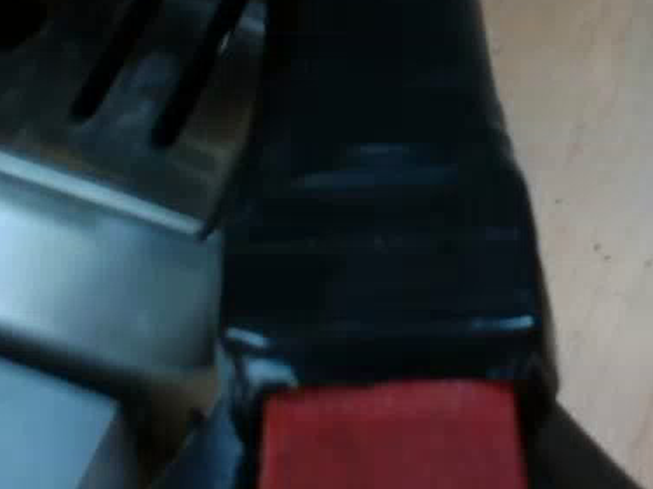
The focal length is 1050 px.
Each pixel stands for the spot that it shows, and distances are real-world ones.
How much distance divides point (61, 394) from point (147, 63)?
62 mm

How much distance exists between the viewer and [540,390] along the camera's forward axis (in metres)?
0.090

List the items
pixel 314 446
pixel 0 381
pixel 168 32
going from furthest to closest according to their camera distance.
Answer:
pixel 168 32, pixel 0 381, pixel 314 446

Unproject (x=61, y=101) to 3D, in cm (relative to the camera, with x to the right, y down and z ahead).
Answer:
(-4.6, -2.5, 18.5)

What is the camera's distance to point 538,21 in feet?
0.907

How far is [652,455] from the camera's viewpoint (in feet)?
0.727

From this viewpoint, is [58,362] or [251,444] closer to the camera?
[251,444]

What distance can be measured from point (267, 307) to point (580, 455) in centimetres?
3.2

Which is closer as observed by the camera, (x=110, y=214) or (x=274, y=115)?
(x=274, y=115)

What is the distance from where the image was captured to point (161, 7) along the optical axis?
0.647ft

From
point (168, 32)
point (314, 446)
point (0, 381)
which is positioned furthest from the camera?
point (168, 32)

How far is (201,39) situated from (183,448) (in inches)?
4.37

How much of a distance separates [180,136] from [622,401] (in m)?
0.112

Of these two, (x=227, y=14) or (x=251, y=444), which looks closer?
(x=251, y=444)

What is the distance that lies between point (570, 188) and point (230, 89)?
0.099 meters

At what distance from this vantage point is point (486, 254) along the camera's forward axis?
9.0cm

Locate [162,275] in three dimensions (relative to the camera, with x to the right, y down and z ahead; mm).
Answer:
(-27, 5, 175)

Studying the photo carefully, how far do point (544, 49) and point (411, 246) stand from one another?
0.637 feet

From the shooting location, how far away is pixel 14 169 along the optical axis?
18.0 cm

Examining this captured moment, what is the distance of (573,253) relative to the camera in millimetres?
244

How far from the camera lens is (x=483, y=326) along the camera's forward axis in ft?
0.286

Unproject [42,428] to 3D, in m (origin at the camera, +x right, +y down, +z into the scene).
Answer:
(-0.044, 0.028, 0.164)

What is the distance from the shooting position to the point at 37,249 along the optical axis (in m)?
0.175
